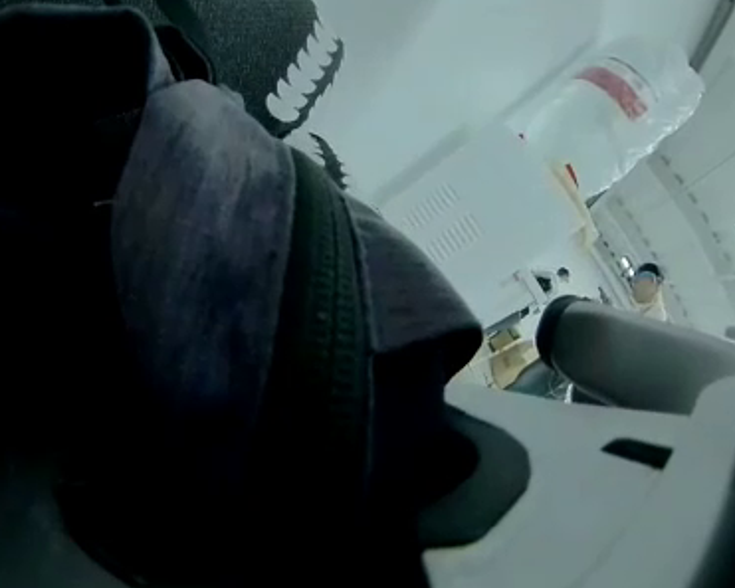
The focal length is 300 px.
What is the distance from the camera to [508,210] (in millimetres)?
599

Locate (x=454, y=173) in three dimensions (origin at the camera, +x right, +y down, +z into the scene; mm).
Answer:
(202, -259, 635)

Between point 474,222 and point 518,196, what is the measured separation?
0.104 m

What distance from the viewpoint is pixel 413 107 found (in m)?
0.485

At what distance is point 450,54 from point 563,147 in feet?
1.121

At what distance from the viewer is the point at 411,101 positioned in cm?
46.8

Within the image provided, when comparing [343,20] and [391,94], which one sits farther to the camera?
[391,94]

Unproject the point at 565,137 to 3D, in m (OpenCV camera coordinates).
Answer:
(0.454, -0.312, 0.569)

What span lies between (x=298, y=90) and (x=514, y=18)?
469 mm

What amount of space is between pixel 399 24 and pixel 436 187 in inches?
14.72

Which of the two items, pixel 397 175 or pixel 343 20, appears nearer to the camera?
pixel 343 20

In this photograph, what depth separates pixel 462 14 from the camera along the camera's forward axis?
0.345 metres

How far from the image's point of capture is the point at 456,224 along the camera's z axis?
0.646m

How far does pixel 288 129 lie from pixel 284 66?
70 millimetres

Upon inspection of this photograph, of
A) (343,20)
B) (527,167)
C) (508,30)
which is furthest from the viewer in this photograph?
(527,167)

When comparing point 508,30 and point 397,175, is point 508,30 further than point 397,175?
No

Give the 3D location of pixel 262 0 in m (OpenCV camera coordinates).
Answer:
(-0.077, -0.248, 0.166)

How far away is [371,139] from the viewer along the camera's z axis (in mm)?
506

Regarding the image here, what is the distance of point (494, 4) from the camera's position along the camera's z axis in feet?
1.148

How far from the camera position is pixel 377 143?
0.525 meters

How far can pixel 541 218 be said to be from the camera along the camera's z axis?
573 millimetres

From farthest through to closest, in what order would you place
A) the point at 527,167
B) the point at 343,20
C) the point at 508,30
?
the point at 527,167
the point at 508,30
the point at 343,20

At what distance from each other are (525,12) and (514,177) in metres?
0.323
